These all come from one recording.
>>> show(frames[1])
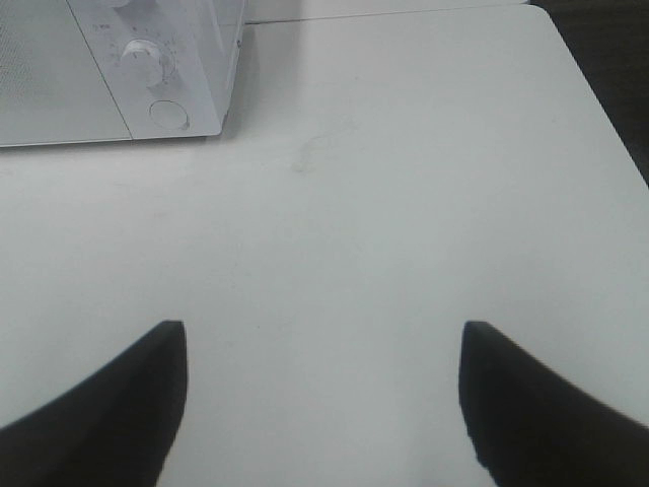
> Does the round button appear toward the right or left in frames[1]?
left
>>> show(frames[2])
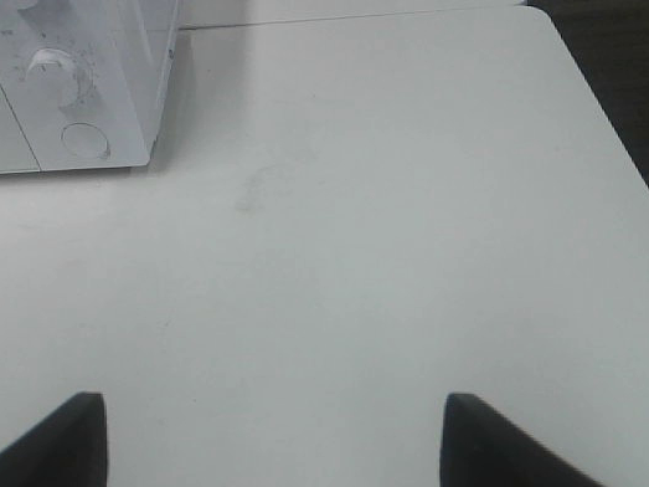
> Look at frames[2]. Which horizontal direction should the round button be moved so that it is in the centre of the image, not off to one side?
right
